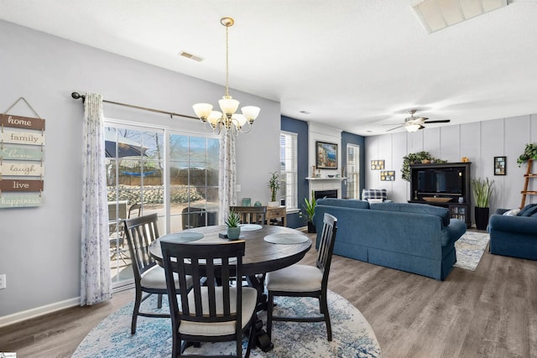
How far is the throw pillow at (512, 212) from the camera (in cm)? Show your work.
Opposite edges: (502, 214), (519, 211)
Physical span ~ 32.7 cm
Apparent span = sqrt((519 - 502)**2 + (214 - 211)**2) = 17 px
Focal length ~ 260 px
Depth = focal length * physical span / apparent span = 260 * 32.7 / 17 = 500.1 cm
